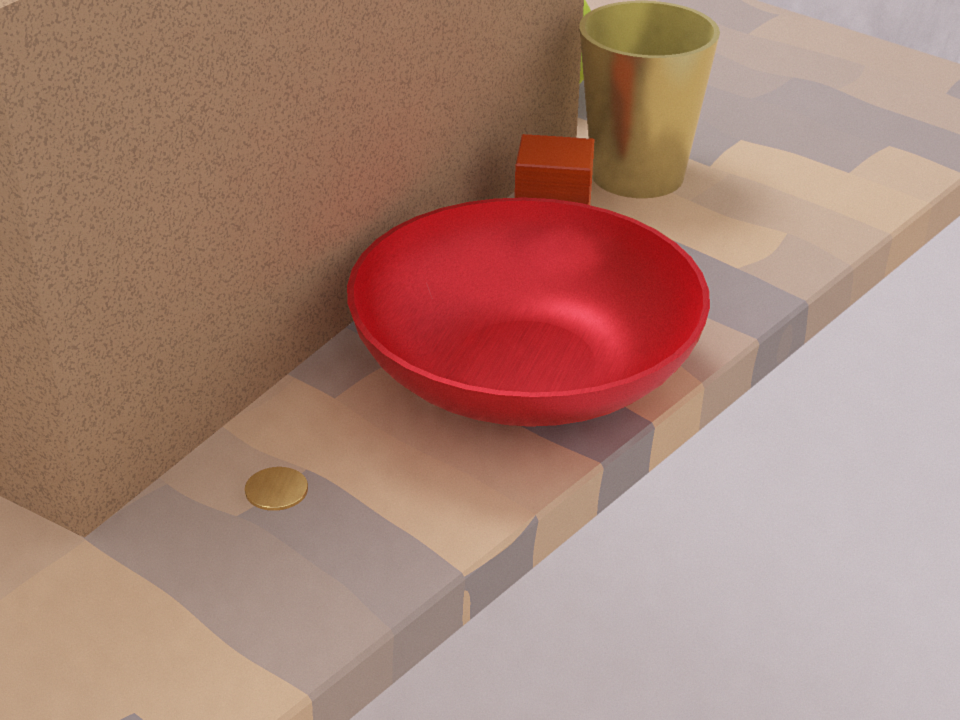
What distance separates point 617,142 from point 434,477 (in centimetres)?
25.5

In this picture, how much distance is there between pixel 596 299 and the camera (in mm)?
737

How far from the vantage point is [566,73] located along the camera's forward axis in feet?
2.786

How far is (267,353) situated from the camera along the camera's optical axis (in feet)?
2.239

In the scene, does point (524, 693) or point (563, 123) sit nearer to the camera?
point (563, 123)

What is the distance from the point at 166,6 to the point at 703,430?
1543 millimetres

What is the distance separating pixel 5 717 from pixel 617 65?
0.438 metres

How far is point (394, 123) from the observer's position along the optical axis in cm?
71.2

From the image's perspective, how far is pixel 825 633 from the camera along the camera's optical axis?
1.730m

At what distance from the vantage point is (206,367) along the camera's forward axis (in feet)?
2.119

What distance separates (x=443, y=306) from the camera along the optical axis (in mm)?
732

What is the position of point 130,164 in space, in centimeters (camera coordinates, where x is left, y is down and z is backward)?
(12.7, -7.1, -56.4)

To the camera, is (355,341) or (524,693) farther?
(524,693)

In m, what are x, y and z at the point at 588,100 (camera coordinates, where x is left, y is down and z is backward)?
(-0.058, -0.138, -0.820)

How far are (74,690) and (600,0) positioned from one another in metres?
0.665

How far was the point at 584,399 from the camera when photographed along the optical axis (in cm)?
62.4

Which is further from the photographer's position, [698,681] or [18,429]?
[698,681]
